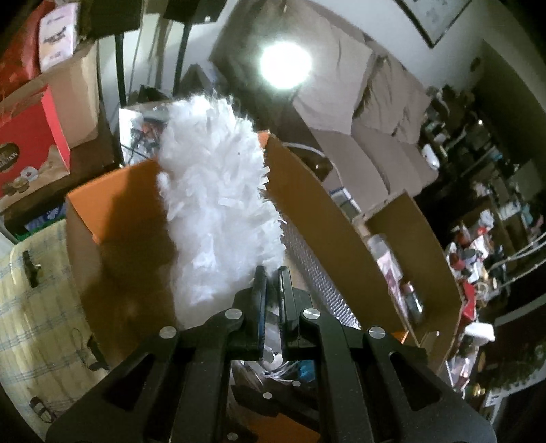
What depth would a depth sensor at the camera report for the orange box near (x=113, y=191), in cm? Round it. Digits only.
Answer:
15
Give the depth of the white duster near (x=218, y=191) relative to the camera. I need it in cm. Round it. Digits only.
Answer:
13
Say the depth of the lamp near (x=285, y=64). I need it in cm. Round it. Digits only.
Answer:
44
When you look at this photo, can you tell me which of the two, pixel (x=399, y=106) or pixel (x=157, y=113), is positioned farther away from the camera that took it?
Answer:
pixel (x=399, y=106)
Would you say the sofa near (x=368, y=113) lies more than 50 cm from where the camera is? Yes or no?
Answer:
Yes
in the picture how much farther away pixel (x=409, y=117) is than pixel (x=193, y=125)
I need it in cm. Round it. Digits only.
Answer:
113
